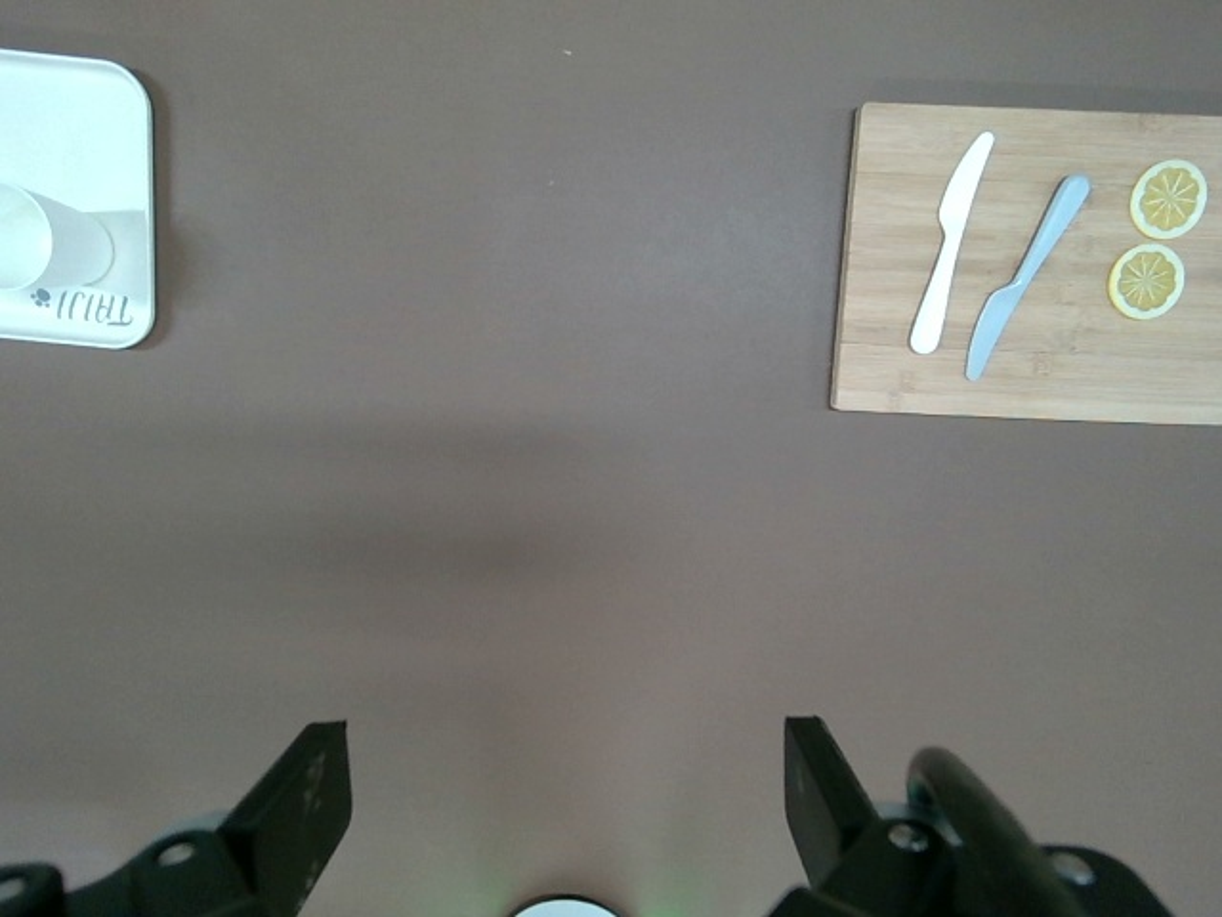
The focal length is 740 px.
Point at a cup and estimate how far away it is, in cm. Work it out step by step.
Pixel: (52, 247)
Endpoints: (56, 201), (56, 285)
Size in the image = 285 - 201 = 84 px
Actual size ~ 6.4 cm
Distance from the camera = focal length * actual size / size in the image = 740 * 6.4 / 84 = 56.4 cm
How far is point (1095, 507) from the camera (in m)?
0.64
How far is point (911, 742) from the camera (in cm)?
67.7
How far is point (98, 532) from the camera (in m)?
0.64
